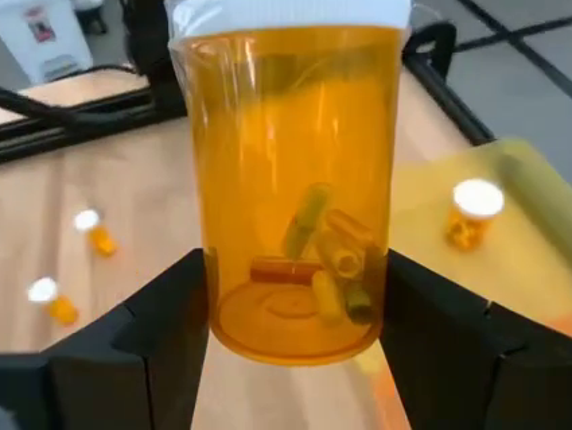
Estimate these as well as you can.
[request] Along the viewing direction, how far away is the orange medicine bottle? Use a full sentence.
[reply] In camera coordinates, the orange medicine bottle has a depth of 8 cm.
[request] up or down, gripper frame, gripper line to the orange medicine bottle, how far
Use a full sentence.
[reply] Measured in the wrist cam image, the orange medicine bottle's vertical distance from the end effector's aim line is 3 cm up.
